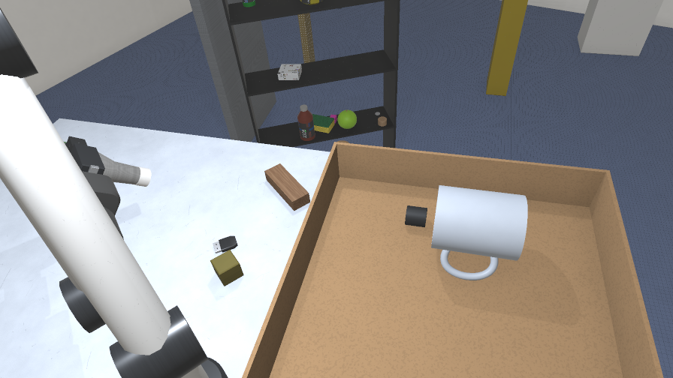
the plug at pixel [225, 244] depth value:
667 mm
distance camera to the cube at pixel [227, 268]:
607 mm
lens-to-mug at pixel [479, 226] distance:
551 mm
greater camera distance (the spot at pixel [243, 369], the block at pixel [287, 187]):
the block at pixel [287, 187]
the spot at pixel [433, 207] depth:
697 mm
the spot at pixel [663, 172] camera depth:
2004 mm
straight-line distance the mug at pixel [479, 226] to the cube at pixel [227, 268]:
335 mm
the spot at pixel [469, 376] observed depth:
510 mm
